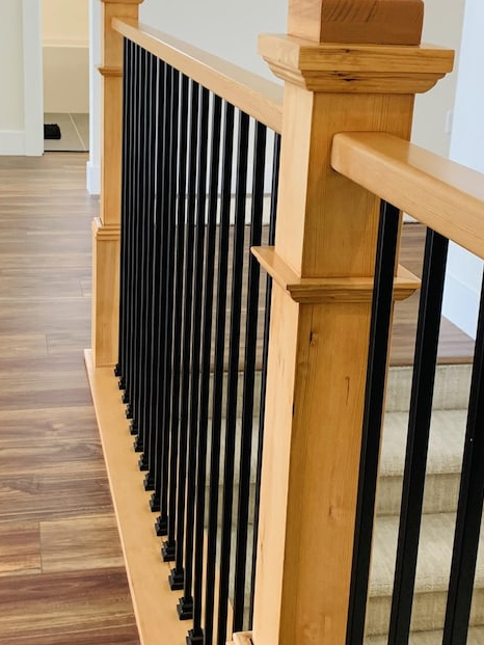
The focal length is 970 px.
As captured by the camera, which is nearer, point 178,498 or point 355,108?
point 355,108

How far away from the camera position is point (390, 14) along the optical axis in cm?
82

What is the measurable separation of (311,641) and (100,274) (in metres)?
1.79

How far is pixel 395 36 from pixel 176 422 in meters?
1.18

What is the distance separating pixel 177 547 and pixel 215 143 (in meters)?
0.85

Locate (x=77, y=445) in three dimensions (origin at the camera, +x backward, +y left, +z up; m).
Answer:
(-2.46, 0.42, -0.31)

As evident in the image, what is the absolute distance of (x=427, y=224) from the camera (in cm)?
69

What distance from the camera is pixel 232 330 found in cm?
144

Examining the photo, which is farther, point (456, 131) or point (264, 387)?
point (456, 131)

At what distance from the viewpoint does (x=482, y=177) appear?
0.69m

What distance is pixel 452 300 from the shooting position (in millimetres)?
3332

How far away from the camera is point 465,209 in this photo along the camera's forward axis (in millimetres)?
622

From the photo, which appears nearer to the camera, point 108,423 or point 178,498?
point 178,498

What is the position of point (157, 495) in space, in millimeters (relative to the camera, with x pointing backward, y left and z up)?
(-2121, 184, -376)

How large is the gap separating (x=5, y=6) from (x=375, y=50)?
5.19 metres

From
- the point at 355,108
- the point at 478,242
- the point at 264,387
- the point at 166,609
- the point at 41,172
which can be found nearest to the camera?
the point at 478,242

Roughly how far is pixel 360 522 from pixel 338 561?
0.15 meters

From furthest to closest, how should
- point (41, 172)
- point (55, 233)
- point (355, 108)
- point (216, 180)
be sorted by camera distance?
1. point (41, 172)
2. point (55, 233)
3. point (216, 180)
4. point (355, 108)

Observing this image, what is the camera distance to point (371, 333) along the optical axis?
0.86 m

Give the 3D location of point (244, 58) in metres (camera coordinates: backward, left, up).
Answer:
(-4.75, -0.01, 1.31)

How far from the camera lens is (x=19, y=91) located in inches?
225

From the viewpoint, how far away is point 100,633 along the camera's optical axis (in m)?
1.79

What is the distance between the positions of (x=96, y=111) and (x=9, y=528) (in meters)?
3.09
